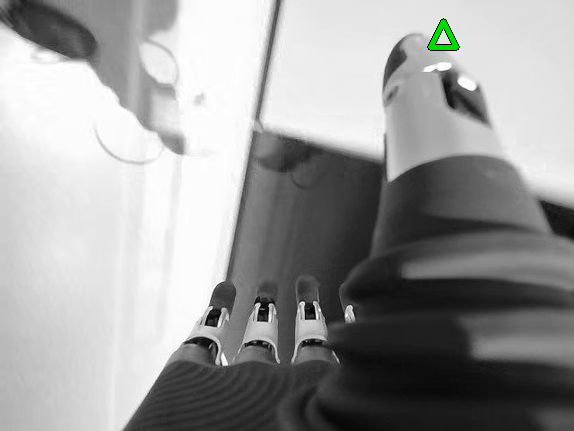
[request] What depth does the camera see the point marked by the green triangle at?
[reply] 25.7 centimetres
